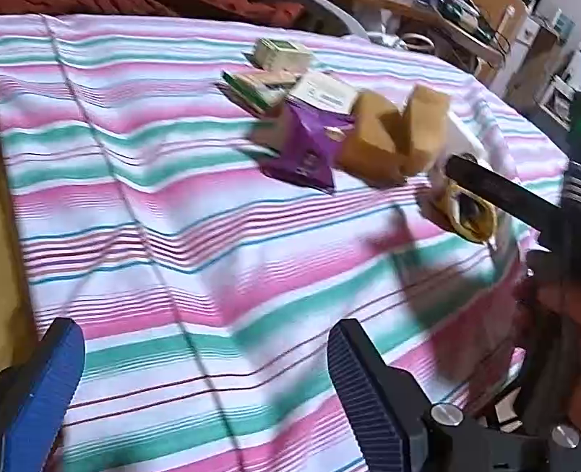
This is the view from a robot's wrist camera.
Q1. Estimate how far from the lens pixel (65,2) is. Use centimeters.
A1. ~48.8 centimeters

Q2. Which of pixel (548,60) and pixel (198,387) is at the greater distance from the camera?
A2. pixel (548,60)

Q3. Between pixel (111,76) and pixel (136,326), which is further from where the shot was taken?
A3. pixel (111,76)

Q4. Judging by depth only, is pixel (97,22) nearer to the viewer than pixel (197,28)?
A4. yes

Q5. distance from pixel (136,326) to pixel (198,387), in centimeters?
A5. ~4.2 centimeters

